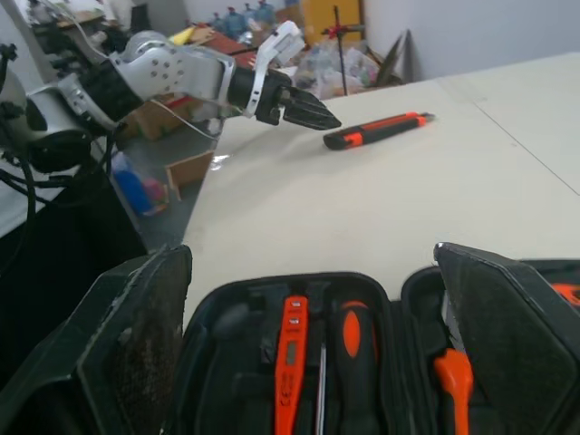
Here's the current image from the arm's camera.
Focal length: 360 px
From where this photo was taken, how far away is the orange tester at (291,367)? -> The depth is 22.3 centimetres.
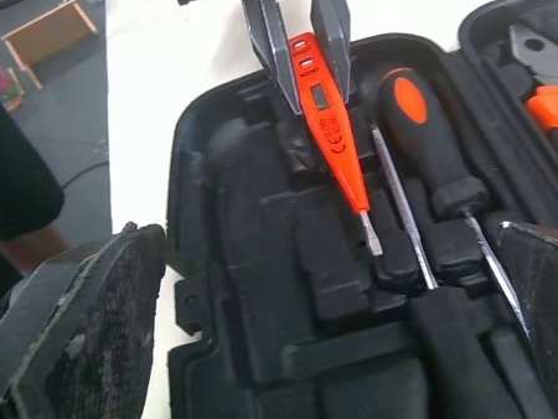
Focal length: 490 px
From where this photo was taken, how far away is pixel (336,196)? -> The depth is 23.0 centimetres.
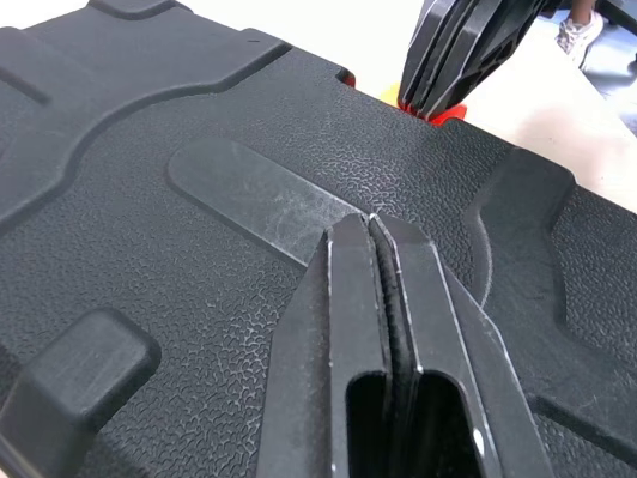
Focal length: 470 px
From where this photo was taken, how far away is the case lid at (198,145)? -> The depth is 16.4 centimetres.
